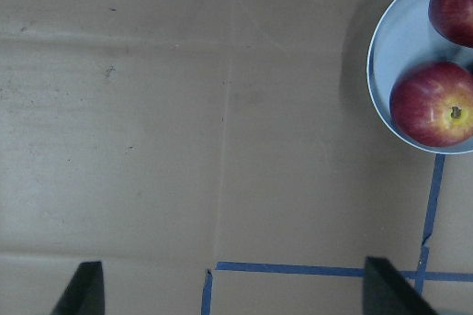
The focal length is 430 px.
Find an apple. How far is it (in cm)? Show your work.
Position in the image: (439, 101)
Endpoints: (416, 140), (462, 67)
Size in pixels = √((462 - 416)² + (140 - 67)²) = 86 px
True size ≈ 7.6 cm
Distance = focal length · true size / size in pixels = 430 · 7.6 / 86 = 38.0 cm
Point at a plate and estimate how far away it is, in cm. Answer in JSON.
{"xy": [406, 41], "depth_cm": 42.5}
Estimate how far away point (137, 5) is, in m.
0.420
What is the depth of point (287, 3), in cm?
42.2
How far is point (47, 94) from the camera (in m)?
0.433
